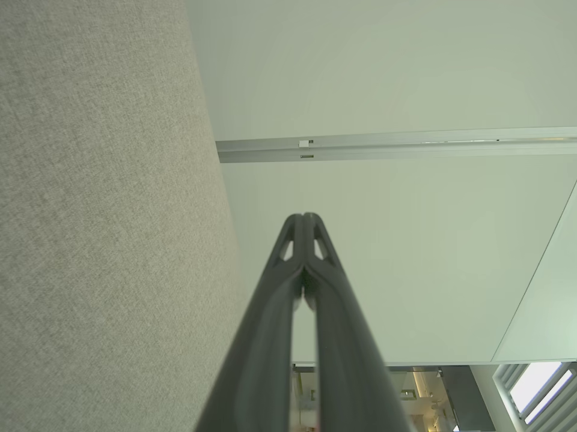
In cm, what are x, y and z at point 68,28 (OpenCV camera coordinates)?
(-13.1, -11.2, 16.6)

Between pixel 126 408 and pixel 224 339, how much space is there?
0.210m

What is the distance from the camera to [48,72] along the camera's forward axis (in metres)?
0.155

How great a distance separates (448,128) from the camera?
714 mm

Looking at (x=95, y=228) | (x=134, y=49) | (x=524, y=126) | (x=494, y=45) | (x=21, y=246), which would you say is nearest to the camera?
(x=21, y=246)

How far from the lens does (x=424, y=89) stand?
0.673 m

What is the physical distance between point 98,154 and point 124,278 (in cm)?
9.1

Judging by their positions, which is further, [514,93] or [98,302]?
[514,93]

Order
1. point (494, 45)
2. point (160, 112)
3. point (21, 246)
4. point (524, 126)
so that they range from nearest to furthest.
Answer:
point (21, 246)
point (160, 112)
point (494, 45)
point (524, 126)

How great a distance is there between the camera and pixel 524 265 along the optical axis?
948 mm

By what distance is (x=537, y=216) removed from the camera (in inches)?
33.02

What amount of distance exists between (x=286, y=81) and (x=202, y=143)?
391 millimetres

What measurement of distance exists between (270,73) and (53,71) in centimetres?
57.7

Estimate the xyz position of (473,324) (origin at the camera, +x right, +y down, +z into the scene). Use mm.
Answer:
(728, 425, 1124)

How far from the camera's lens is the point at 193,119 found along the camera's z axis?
34.5cm

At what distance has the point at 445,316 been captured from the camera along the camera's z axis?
1.110 metres

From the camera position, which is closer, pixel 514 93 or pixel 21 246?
pixel 21 246

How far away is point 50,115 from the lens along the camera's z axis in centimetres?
15.8

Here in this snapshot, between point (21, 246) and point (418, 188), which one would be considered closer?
point (21, 246)

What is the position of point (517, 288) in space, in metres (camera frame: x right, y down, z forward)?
(0.814, 0.260, 1.006)

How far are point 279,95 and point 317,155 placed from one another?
0.185 metres

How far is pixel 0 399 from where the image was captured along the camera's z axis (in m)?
0.136

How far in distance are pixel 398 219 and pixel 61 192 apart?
33.63 inches
